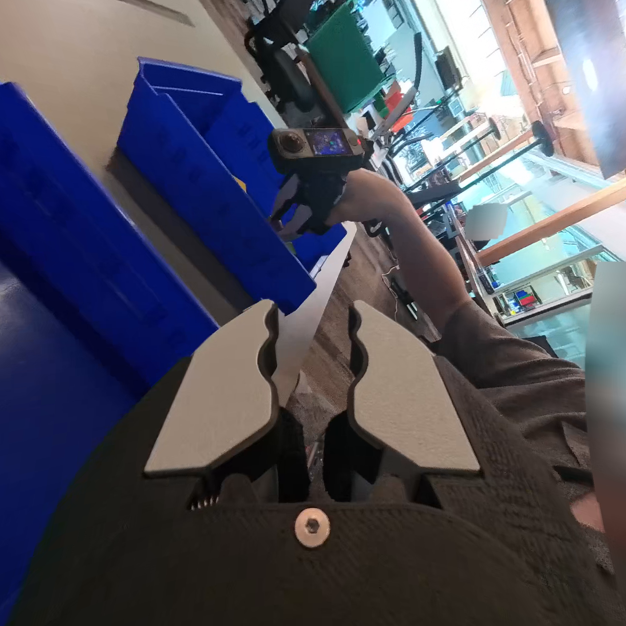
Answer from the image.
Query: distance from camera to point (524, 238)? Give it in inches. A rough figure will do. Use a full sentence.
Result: Point (524, 238) sits 152 in from the camera.
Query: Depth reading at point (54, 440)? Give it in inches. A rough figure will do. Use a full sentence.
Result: The distance between the camera and point (54, 440) comes out to 8 in.
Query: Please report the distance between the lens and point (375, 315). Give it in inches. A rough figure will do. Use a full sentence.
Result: The camera is separated from point (375, 315) by 4 in.
